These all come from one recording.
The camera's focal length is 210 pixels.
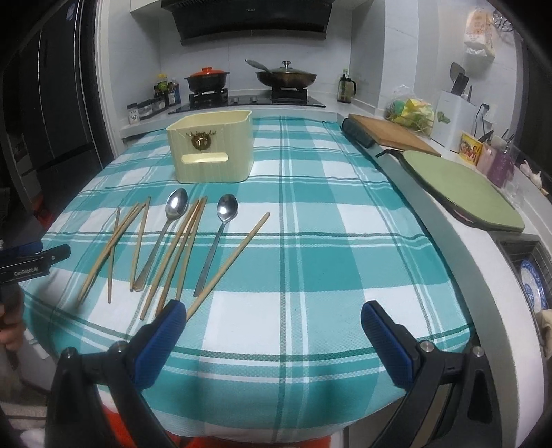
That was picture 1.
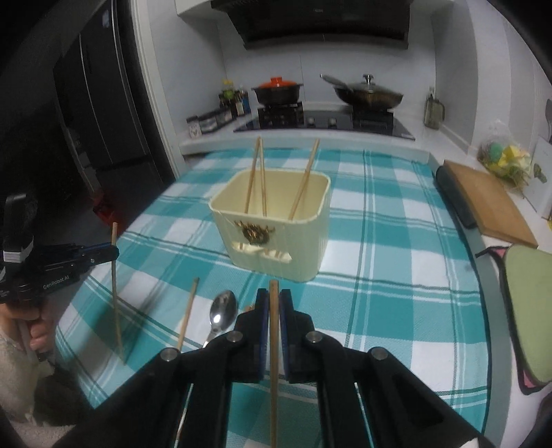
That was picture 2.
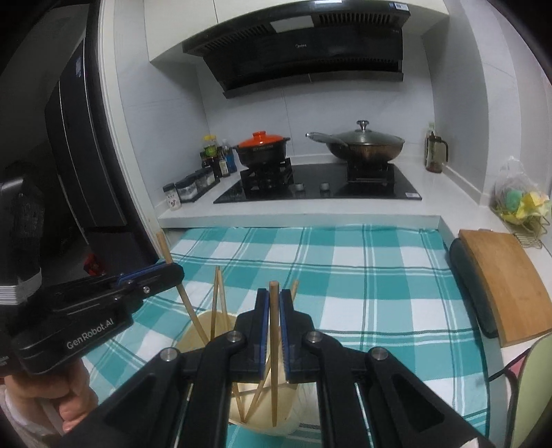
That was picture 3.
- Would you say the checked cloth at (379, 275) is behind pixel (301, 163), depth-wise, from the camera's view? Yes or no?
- No.
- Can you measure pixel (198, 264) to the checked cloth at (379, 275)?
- 47.0 cm.
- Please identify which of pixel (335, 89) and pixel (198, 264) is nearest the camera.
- Pixel (198, 264).
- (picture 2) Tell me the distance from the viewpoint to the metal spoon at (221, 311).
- 28.3 cm.
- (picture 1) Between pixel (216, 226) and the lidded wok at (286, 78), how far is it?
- 88.2 cm.
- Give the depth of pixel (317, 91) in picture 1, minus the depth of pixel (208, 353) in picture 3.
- 105.6 cm.
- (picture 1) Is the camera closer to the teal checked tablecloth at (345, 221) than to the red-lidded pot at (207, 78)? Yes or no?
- Yes.
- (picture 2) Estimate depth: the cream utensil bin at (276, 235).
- 26.8 cm.
